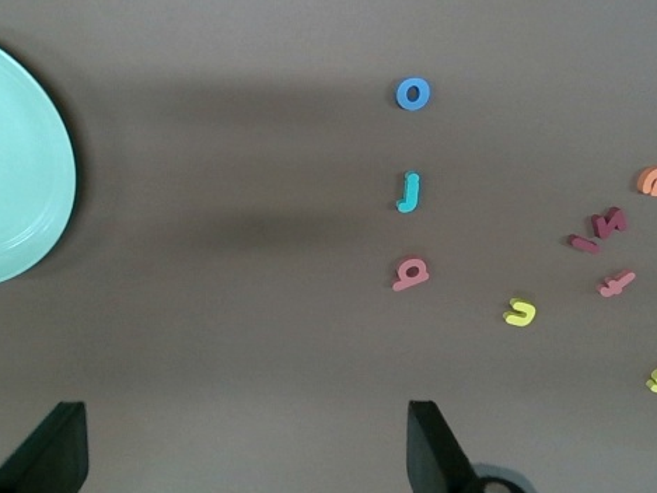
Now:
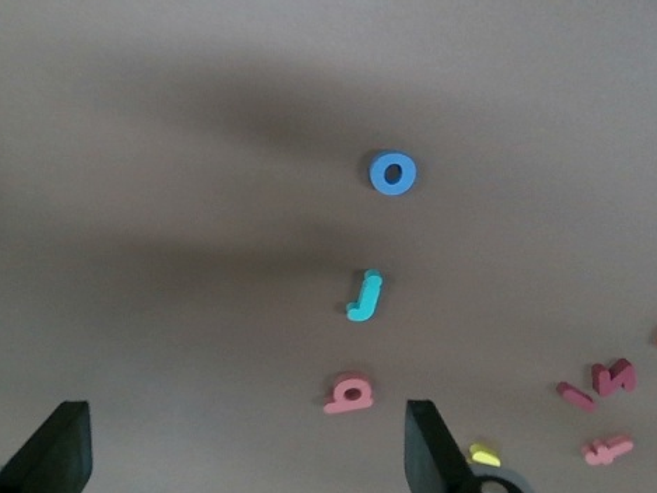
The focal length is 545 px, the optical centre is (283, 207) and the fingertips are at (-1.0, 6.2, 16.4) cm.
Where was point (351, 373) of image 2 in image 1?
[408, 255]
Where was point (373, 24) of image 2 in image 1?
out of view
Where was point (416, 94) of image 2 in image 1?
[419, 31]
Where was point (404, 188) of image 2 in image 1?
[423, 102]
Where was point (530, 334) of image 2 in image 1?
[538, 199]
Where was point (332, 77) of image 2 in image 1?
[356, 31]
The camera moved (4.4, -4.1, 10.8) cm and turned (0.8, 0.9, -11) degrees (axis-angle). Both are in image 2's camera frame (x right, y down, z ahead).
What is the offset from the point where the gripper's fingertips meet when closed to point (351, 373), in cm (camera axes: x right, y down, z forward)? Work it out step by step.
In image 1: (408, 255)
Lens distortion: small
Without the rotation = (408, 255) rotated by (-0.8, -0.9, 11) degrees = (387, 285)
Shift in y = 285 - 373 = -88 px
Pixels from centre = 285 - 207 = 78 px
Depth = (focal length * move down - pixels from centre * move ahead) / shift = (545 * (-4.1) - 78 * 10.8) / (-88) = (-2234.5 - 842.4) / (-88) = -3076.9 / (-88) = 35.0 cm
Right of the camera = (x - centre x) * depth / focal length = (351 - 283) * 35.0 / 545 = 4.4 cm
Down from the camera = (y - centre y) * depth / focal length = (373 - 207) * 35.0 / 545 = 10.7 cm
Offset = (right, down, depth) - fingertips = (4.4, 10.7, 35.0) - (-1.0, 6.2, 16.4) = (5.4, 4.5, 18.6) cm
Between the fingers? no
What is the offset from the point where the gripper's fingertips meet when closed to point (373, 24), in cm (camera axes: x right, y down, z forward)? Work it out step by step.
In image 1: out of view, so can't triangulate
Depth ~ 27.6 cm
Right of the camera = (x - centre x) * depth / focal length = (373 - 283) * 27.6 / 545 = 4.6 cm
Down from the camera = (y - centre y) * depth / focal length = (24 - 207) * 27.6 / 545 = -9.3 cm
Offset = (right, down, depth) - fingertips = (4.6, -9.3, 27.6) - (-1.0, 6.2, 16.4) = (5.6, -15.5, 11.2) cm
Between the fingers? no
